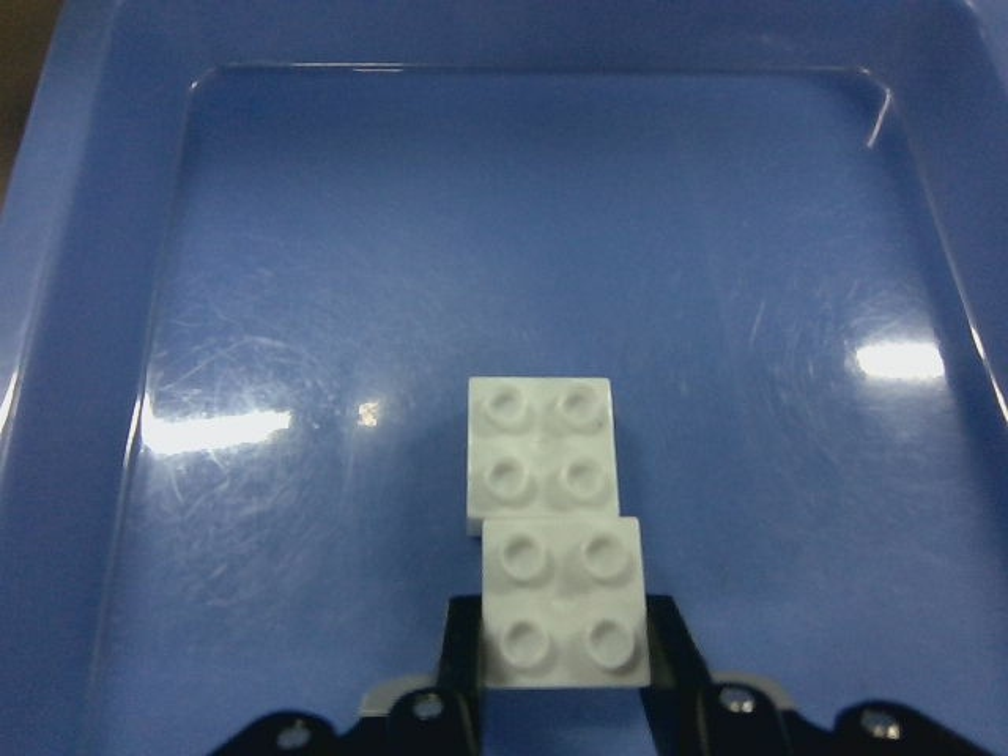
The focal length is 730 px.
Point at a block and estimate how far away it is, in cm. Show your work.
Location: (564, 615)
Opposite edges: (563, 517), (567, 687)
Size in pixels = sqrt((567 - 563)^2 + (687 - 517)^2) = 170 px
True size: about 3.2 cm
Depth = focal length * true size / size in pixels = 730 * 3.2 / 170 = 13.7 cm
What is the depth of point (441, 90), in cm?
22.4
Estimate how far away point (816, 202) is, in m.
0.213
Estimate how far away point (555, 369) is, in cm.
18.8
